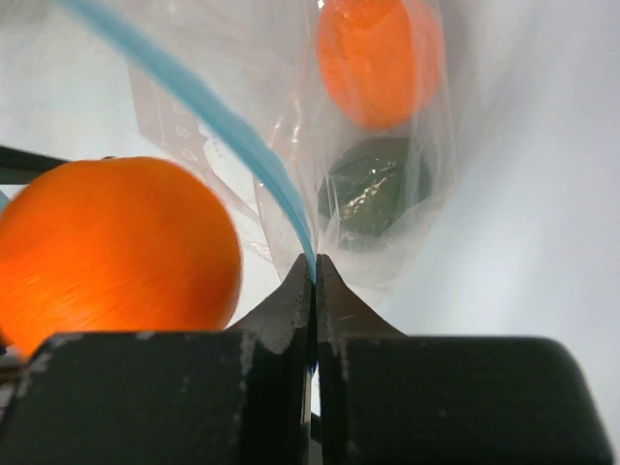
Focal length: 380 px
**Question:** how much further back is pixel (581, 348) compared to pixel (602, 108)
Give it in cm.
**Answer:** 3.6

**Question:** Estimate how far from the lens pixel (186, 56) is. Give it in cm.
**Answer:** 34.3

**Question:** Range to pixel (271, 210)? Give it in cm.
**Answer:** 35.3

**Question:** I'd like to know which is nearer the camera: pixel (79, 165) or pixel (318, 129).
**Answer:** pixel (79, 165)

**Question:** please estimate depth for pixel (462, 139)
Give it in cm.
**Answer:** 26.3

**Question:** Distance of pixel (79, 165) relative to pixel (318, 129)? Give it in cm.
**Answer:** 20.4

